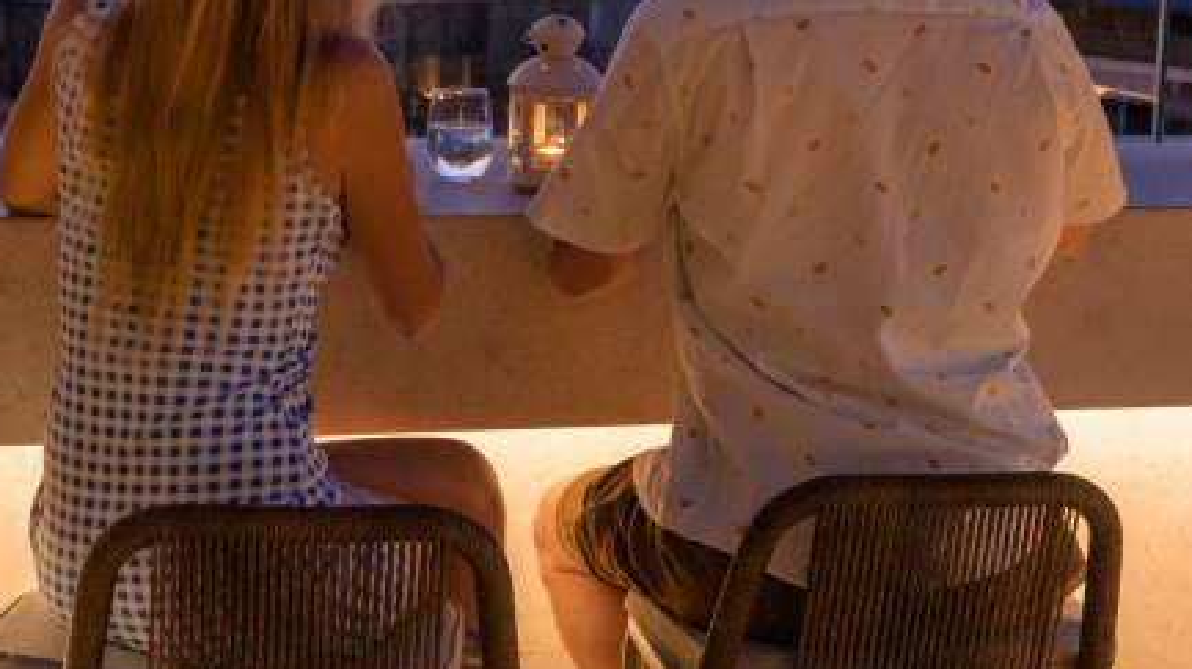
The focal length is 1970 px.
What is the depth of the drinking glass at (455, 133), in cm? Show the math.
Edge pixels: (459, 88), (459, 180)
Physical size: about 9.8 cm
Apparent size = 180 - 88 = 92 px
Depth = focal length * physical size / apparent size = 1970 * 9.8 / 92 = 209.8 cm
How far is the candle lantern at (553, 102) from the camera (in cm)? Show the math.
Edge pixels: (576, 20), (514, 185)
Physical size: about 18.2 cm
Apparent size = sqrt((576 - 514)^2 + (185 - 20)^2) = 176 px
Depth = focal length * physical size / apparent size = 1970 * 18.2 / 176 = 203.7 cm
